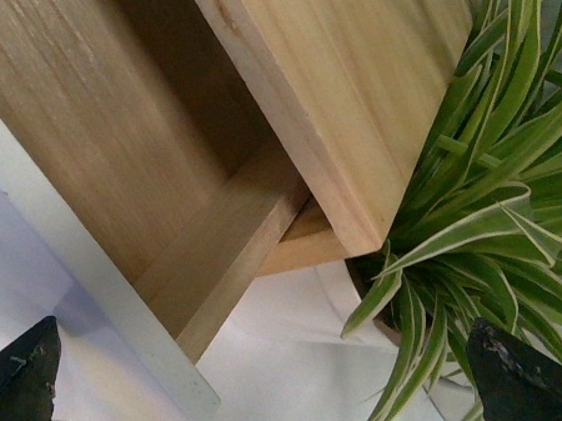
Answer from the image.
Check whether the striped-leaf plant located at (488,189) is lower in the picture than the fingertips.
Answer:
No.
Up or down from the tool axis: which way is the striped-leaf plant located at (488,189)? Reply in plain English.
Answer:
Shift down.
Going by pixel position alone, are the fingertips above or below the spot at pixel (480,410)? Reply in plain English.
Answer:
The fingertips appear above the spot at pixel (480,410) in the 2D image.
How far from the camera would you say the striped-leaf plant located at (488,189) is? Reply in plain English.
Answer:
It's 235 mm away.
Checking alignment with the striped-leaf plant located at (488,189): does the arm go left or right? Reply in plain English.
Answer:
Should be right.
